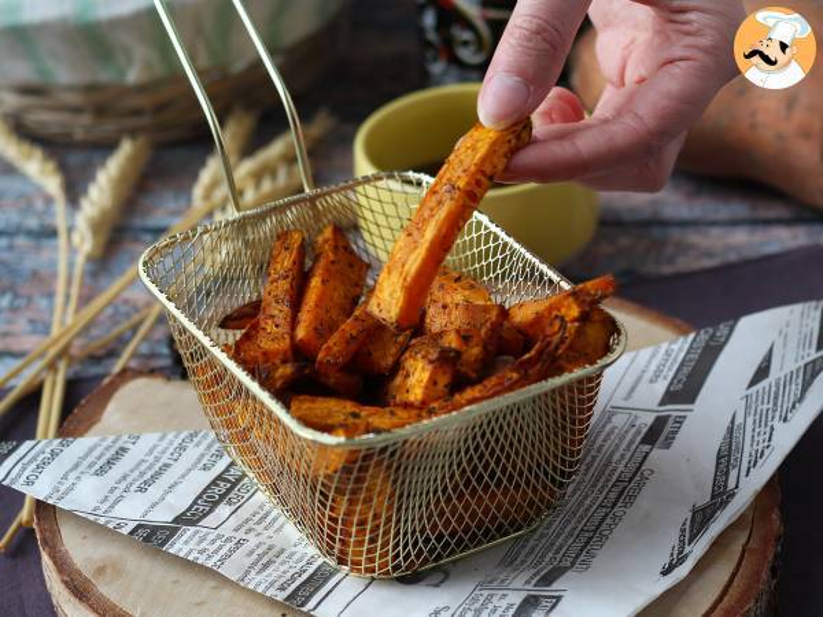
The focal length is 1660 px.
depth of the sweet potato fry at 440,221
45.8 cm
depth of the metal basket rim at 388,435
42.5 cm
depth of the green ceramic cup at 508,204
61.3 cm
